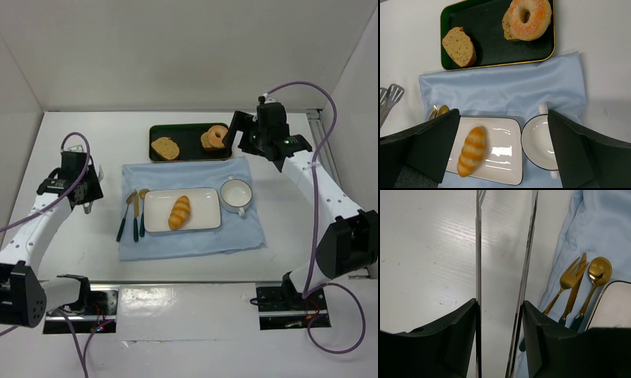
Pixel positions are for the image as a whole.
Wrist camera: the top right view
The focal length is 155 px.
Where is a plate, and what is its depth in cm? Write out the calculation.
Position in the image: (502, 154)
Edges: (483, 179), (495, 117)
Span in the image = √((495 − 483)² + (179 − 117)²) = 63 px
Physical span ≈ 16.0 cm
Depth = focal length × physical span / span in the image = 155 × 16.0 / 63 = 39.4 cm
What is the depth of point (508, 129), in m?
0.351
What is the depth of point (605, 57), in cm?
29.3
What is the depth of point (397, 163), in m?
0.070
